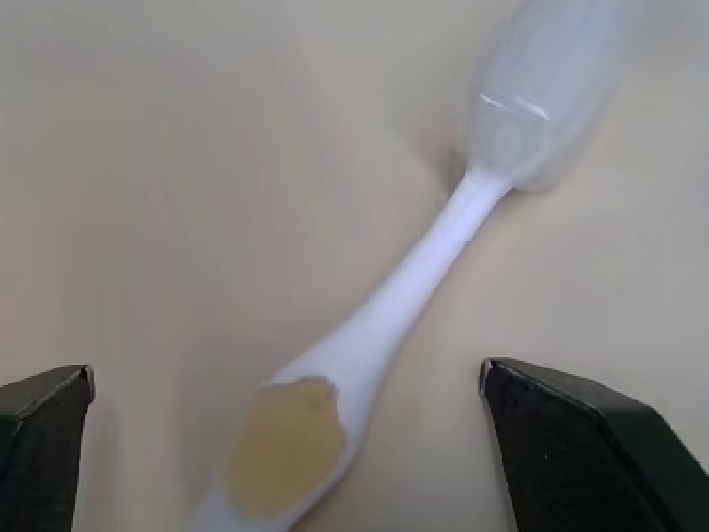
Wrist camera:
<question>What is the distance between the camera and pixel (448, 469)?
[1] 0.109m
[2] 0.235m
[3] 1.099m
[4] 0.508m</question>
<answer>1</answer>
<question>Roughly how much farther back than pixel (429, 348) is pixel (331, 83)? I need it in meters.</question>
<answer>0.032m</answer>
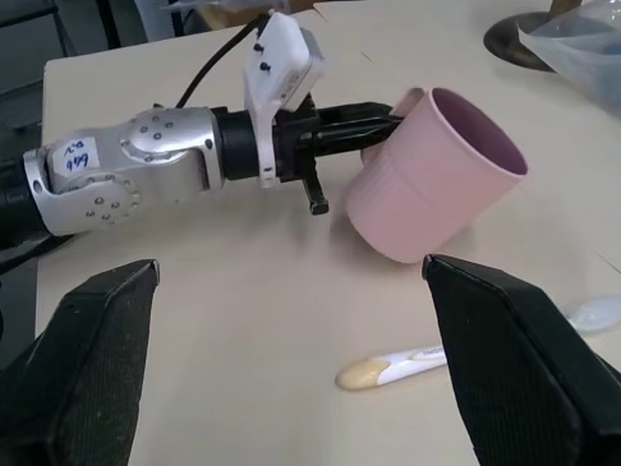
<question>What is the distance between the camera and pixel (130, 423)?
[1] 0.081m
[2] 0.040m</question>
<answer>1</answer>
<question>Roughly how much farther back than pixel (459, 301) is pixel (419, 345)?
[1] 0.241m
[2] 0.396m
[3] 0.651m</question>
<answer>1</answer>
